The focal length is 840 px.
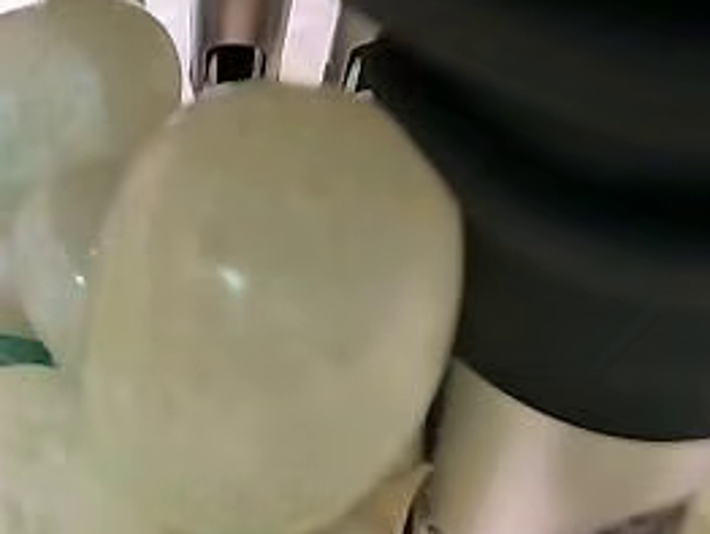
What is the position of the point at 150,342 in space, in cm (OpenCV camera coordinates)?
(-1.8, 0.7, 7.3)

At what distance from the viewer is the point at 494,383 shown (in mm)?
77

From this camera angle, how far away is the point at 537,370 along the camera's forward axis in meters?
0.073

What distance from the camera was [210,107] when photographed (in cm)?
7.4

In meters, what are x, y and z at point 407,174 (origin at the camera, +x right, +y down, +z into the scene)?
(0.004, -0.007, 0.071)

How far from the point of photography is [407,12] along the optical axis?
0.065 metres

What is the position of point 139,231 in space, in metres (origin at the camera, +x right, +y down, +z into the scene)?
(-0.019, -0.003, 0.073)

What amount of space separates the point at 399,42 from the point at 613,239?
0.077 feet

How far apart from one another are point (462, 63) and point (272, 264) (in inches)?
0.80

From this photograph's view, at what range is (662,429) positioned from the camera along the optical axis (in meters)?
0.076

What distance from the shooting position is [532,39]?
5.9 centimetres

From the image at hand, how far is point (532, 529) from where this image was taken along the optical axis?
8.6cm

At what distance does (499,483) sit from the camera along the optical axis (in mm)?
84

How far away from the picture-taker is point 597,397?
0.241 feet
